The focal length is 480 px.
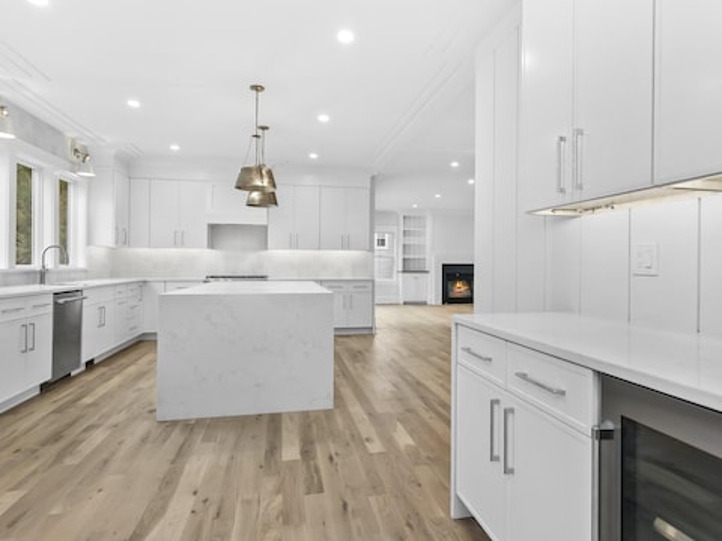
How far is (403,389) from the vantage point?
4.32 metres

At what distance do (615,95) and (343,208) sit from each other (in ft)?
21.3

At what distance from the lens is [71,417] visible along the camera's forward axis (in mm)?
3723

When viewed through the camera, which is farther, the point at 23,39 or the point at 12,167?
the point at 12,167

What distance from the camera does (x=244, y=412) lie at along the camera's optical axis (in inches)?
145

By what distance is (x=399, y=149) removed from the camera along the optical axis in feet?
20.7

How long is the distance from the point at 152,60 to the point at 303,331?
2360 mm

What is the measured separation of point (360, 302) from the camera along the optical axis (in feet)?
25.1

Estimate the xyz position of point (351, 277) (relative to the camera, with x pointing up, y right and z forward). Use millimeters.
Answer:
(-105, -142, 8091)

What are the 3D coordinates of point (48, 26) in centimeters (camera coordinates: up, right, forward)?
(159, -202, 325)

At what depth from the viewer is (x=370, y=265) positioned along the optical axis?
26.7 feet

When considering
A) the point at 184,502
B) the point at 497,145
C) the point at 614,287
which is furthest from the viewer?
the point at 497,145

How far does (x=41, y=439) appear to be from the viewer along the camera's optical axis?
10.7 feet

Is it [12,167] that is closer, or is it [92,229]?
[12,167]

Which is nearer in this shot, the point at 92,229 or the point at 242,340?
the point at 242,340

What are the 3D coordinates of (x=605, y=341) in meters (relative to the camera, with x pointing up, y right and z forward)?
(-0.21, 0.72, 1.39)

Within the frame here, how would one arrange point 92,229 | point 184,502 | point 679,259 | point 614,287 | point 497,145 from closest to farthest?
point 679,259, point 614,287, point 184,502, point 497,145, point 92,229

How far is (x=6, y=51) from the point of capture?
12.0 feet

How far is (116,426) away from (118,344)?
9.56 feet

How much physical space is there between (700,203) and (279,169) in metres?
6.83

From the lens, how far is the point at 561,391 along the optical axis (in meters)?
1.29

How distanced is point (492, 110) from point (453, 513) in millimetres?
2281

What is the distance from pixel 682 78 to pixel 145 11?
3001mm
